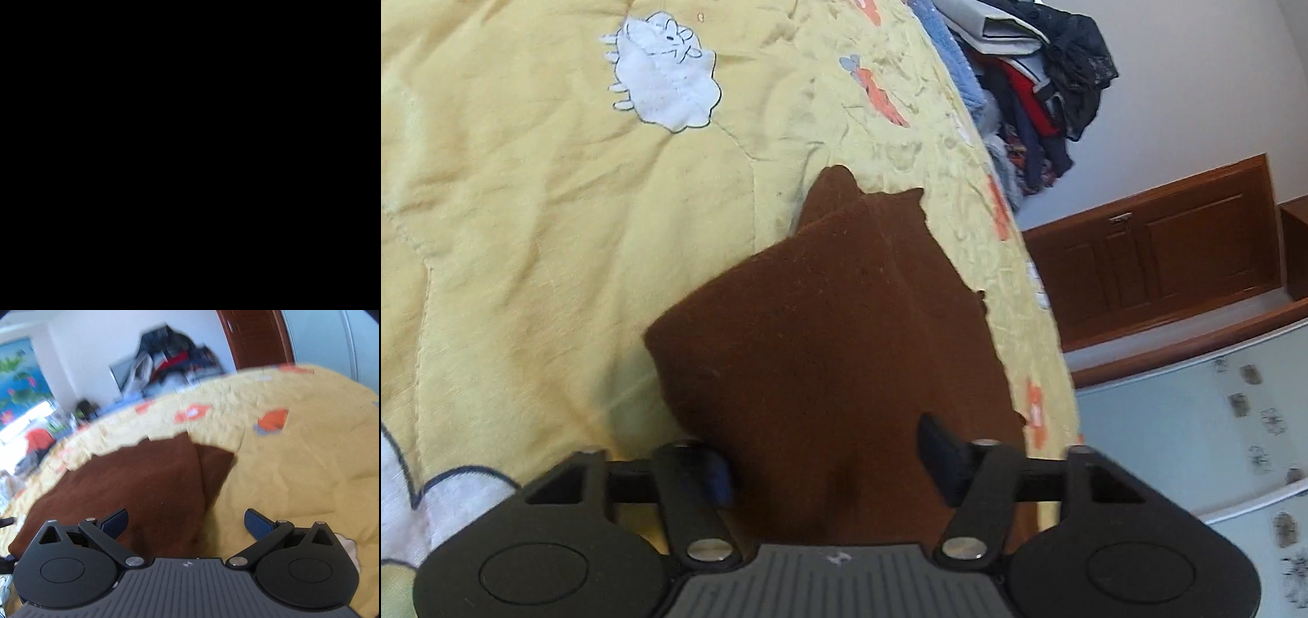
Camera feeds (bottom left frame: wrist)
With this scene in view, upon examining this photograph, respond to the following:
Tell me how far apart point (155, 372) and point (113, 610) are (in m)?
2.105

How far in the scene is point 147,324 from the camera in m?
1.771

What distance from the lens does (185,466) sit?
8.69 inches

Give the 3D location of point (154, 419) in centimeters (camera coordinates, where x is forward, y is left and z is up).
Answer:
(47.1, 9.3, 13.7)

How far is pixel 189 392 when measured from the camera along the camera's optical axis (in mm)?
576

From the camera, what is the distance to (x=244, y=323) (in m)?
1.627

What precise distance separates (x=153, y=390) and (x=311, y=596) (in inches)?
83.33

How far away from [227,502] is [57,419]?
2.724 meters

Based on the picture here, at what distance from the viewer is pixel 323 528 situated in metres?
0.067

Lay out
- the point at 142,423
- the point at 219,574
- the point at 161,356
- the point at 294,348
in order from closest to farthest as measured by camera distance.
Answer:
the point at 219,574 < the point at 142,423 < the point at 294,348 < the point at 161,356

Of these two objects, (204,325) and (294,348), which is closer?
(294,348)

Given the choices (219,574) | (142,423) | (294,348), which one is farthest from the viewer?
(294,348)

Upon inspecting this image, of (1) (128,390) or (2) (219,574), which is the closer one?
(2) (219,574)

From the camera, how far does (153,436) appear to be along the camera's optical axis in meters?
0.365

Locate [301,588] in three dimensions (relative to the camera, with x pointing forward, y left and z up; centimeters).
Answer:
(3.8, -3.7, -3.8)

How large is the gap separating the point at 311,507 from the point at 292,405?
8.91 inches

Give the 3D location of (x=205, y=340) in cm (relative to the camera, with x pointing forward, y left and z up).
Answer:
(187.4, -24.0, 168.7)

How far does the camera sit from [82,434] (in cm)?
72.3

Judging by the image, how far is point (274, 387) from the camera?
36.7 centimetres

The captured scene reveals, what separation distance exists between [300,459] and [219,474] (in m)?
0.097

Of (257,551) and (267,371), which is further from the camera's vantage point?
(267,371)

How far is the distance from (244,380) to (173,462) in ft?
1.384

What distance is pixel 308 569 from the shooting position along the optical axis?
1.77 inches
